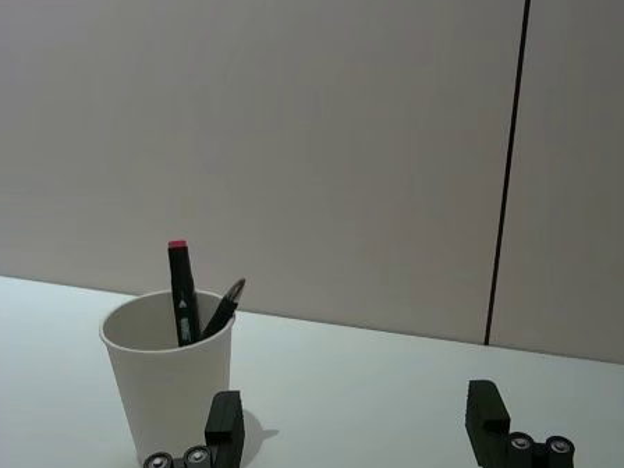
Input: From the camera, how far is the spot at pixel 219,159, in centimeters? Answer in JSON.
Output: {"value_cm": 58.8}
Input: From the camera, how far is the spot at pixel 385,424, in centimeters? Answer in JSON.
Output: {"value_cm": 47.2}
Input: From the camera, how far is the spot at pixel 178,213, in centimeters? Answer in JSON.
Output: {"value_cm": 62.9}
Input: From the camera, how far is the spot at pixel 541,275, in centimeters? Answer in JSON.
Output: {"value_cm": 53.1}
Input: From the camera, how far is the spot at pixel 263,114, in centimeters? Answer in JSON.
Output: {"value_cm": 55.3}
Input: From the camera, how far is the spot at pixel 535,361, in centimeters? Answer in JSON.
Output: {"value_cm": 54.9}
